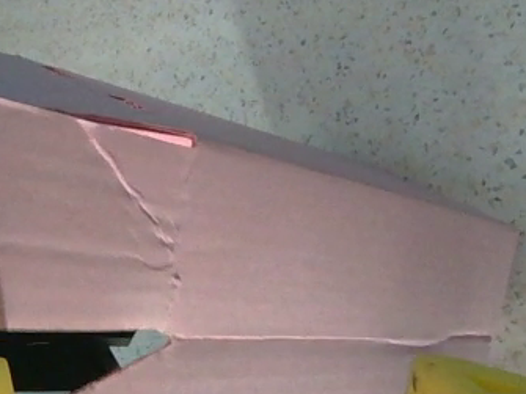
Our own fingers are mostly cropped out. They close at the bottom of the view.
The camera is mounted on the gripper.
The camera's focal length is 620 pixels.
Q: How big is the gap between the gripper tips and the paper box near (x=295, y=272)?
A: about 0.055 m
